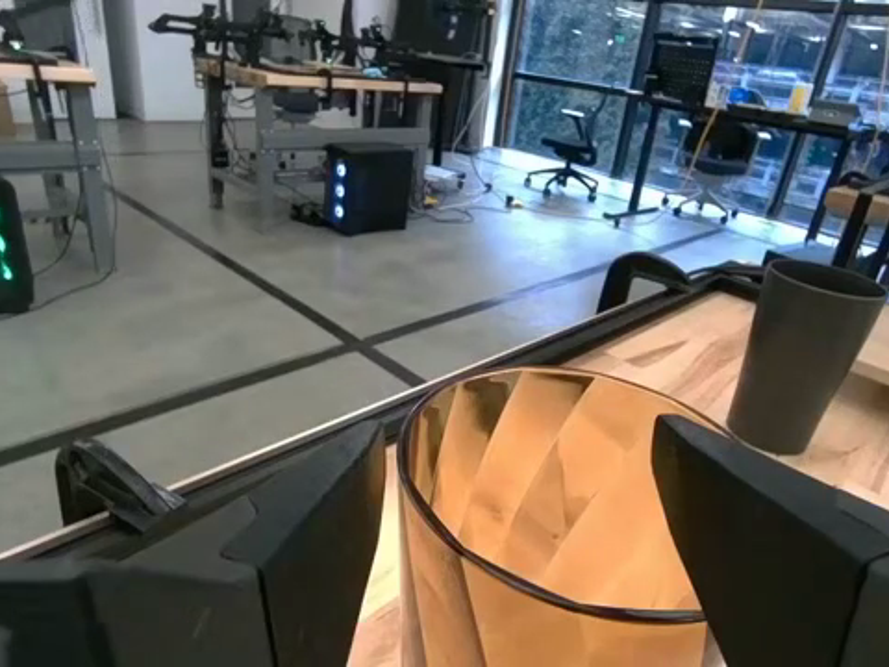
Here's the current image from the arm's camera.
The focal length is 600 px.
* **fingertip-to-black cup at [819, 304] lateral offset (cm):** right by 22.3
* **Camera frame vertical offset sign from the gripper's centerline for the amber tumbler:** down
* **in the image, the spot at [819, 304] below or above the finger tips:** above
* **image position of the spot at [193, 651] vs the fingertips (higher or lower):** lower
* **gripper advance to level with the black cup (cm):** 27.8
